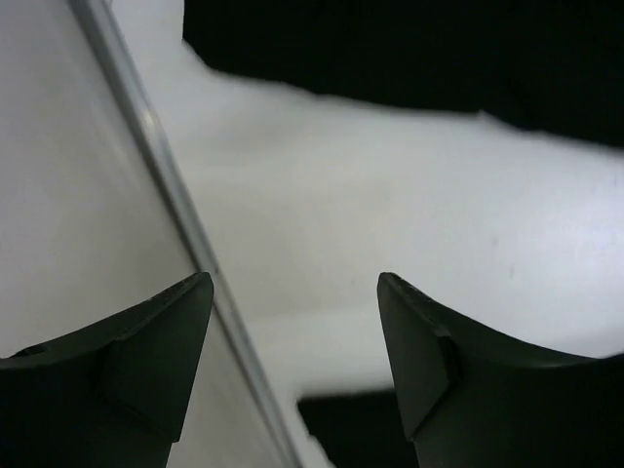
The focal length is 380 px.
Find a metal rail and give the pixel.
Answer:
(166, 175)

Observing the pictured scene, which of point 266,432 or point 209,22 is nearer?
point 209,22

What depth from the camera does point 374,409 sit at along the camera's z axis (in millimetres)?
329

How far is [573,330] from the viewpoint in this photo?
25.6 centimetres

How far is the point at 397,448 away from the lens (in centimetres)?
34.0

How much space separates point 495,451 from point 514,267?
0.214 meters

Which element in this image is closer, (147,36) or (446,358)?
(446,358)

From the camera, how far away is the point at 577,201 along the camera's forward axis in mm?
223

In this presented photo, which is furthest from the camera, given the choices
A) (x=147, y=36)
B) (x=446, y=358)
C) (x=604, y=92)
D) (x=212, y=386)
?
(x=212, y=386)

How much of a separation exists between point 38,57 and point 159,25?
0.098 meters

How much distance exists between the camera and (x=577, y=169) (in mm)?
217

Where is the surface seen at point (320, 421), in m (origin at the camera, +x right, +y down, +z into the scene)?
(0.014, 0.170, 0.352)

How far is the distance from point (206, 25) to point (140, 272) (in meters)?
0.194

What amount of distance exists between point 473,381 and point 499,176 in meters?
0.197

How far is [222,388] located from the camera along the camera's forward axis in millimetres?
376

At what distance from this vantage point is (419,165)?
0.780 feet

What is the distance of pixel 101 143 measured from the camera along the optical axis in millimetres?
299

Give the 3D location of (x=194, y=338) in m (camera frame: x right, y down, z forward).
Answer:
(-0.037, 0.034, 0.129)
